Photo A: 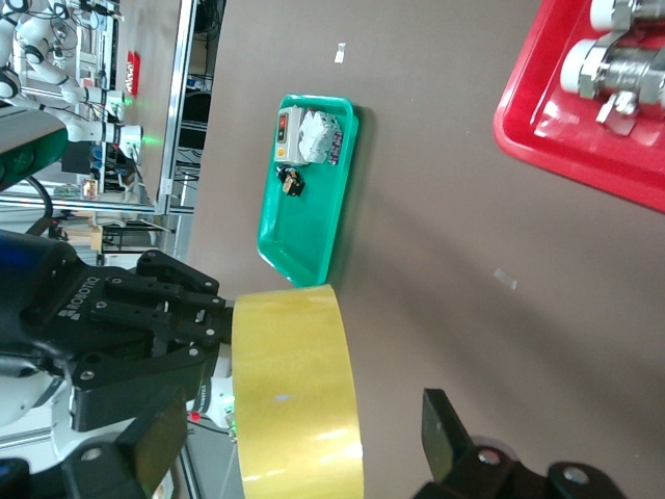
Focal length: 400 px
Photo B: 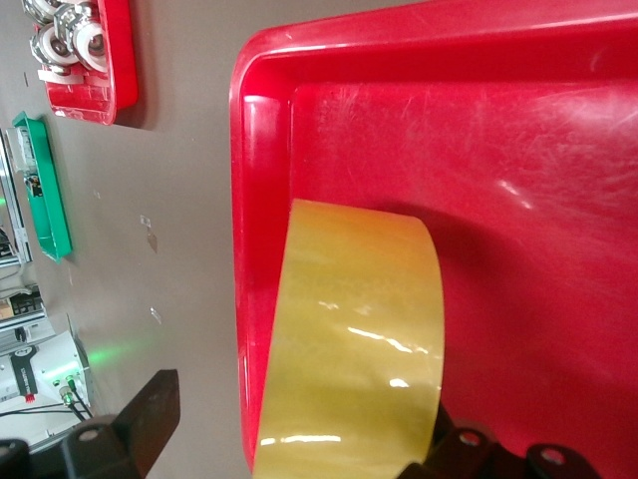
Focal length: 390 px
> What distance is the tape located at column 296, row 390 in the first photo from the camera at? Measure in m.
Approx. 0.153 meters.
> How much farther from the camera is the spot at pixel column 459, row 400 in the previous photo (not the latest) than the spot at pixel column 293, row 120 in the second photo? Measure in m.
0.236 meters.
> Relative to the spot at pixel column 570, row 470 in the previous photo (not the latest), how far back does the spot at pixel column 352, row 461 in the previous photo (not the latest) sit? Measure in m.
Approx. 0.055 meters.
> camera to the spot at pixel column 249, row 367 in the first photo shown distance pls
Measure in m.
Approx. 0.156 meters.
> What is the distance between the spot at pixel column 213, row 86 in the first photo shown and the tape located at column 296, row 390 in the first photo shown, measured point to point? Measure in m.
Approx. 1.303 meters.
